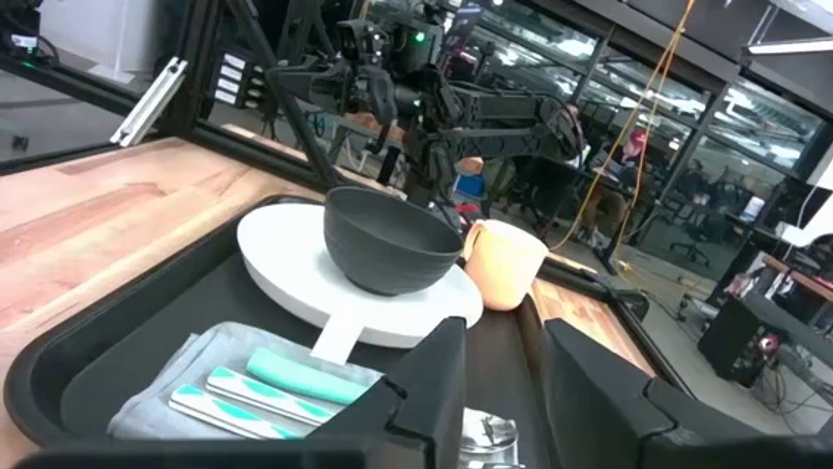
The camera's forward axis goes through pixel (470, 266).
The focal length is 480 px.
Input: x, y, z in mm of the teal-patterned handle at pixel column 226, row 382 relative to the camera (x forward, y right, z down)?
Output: (295, -149, 75)
